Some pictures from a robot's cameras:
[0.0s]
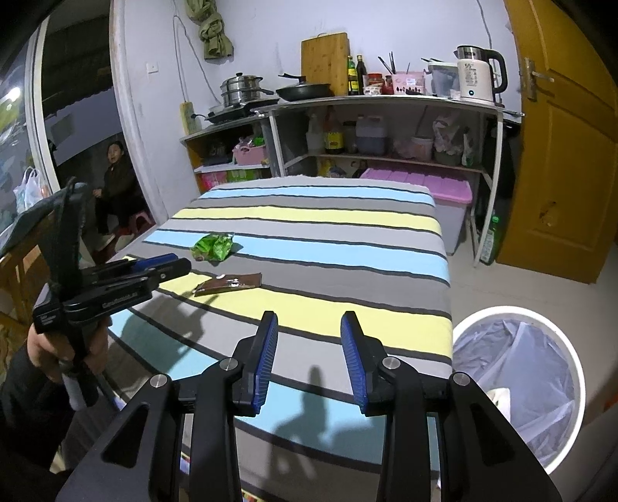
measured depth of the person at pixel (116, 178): 1.41m
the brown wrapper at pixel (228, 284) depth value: 0.28m
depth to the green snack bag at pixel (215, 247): 0.34m
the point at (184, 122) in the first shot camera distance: 1.20m
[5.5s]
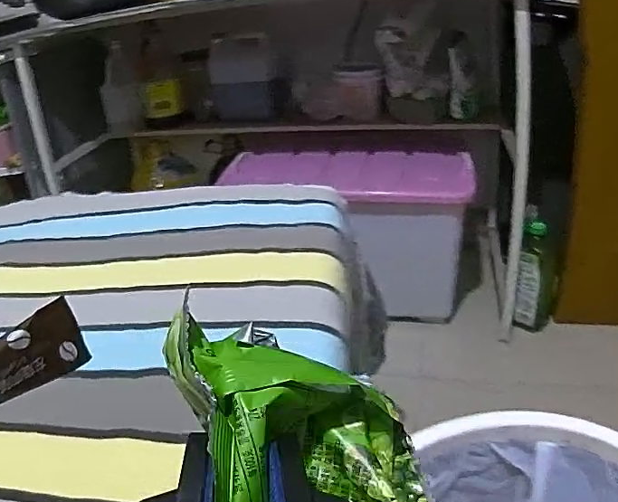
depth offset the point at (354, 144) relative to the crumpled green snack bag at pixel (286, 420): 1.20m
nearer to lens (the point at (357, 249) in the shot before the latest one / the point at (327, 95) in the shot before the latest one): the point at (357, 249) in the shot before the latest one
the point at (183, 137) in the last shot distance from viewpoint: 1.44m
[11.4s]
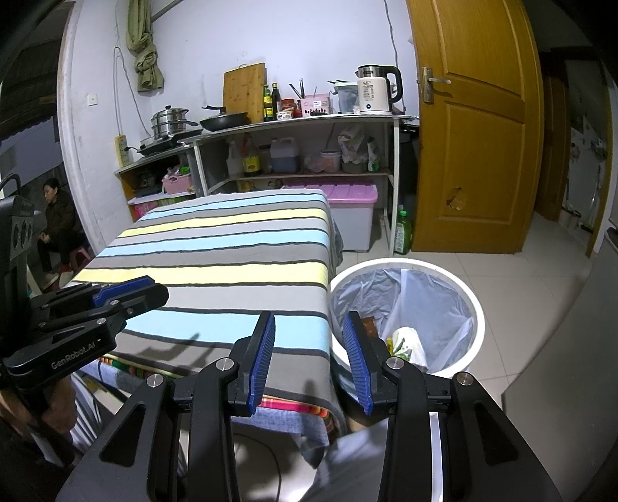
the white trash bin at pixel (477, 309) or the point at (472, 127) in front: the white trash bin at pixel (477, 309)
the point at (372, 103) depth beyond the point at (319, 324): 0.56m
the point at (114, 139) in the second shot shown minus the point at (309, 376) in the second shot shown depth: 1.30m
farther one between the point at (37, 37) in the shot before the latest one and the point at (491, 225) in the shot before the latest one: the point at (491, 225) in the shot before the latest one
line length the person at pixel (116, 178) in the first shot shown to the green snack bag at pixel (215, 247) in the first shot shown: 1.91m
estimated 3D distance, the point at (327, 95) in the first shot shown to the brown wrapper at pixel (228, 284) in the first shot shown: 1.17m
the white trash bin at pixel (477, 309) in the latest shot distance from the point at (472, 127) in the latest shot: 1.05m
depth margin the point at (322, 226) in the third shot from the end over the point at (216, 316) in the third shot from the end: 0.12m
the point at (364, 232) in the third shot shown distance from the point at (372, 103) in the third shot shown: 0.65m
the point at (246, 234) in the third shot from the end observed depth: 0.39m
